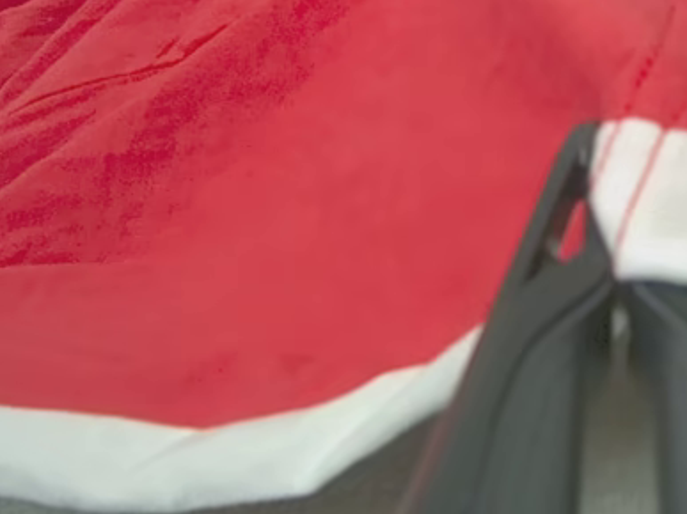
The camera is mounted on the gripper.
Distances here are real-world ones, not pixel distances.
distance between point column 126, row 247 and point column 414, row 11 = 0.09m.
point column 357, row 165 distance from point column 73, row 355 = 0.06m.
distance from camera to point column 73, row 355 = 0.19m.
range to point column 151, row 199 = 0.24m.
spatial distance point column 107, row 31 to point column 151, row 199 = 0.10m.
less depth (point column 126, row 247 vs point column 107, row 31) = Point column 126, row 247.
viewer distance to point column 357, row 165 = 0.20m.
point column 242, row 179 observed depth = 0.22m.
